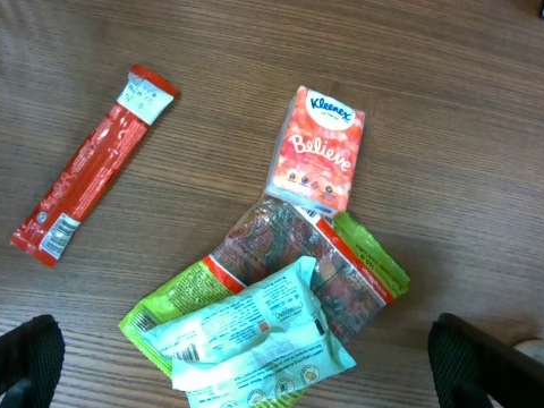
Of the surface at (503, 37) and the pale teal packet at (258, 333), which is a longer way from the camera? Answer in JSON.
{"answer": "surface at (503, 37)"}
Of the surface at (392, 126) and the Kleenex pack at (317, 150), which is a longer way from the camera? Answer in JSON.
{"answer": "surface at (392, 126)"}
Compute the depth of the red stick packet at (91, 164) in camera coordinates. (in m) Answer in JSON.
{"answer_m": 0.239}
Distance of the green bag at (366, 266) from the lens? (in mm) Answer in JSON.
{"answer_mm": 271}
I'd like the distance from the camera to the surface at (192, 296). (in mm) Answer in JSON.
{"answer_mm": 257}
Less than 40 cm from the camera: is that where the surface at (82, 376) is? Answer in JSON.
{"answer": true}
